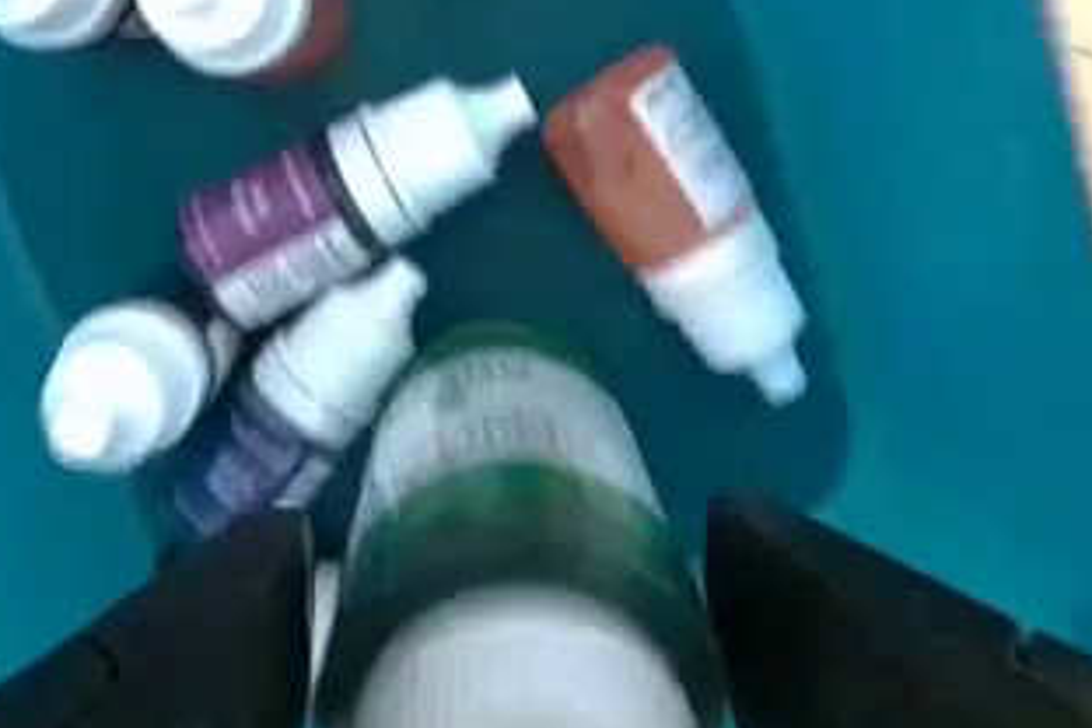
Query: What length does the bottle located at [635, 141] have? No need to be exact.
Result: 5 cm
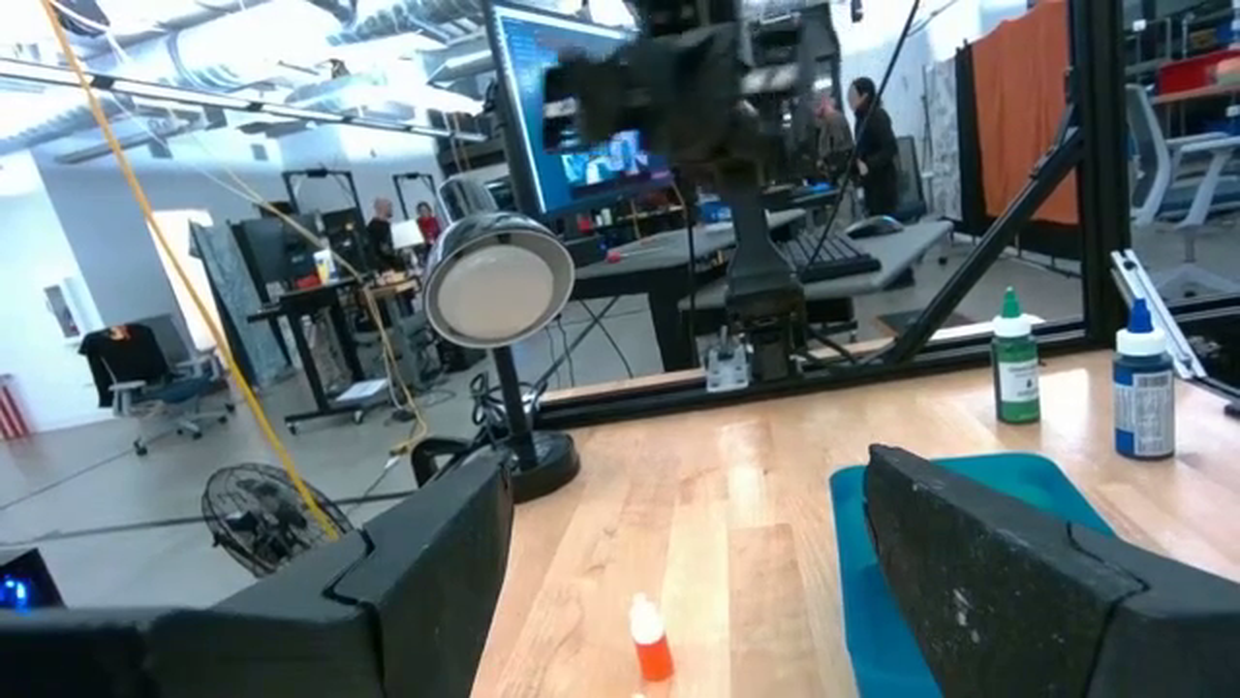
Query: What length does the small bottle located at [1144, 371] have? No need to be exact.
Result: 12 cm
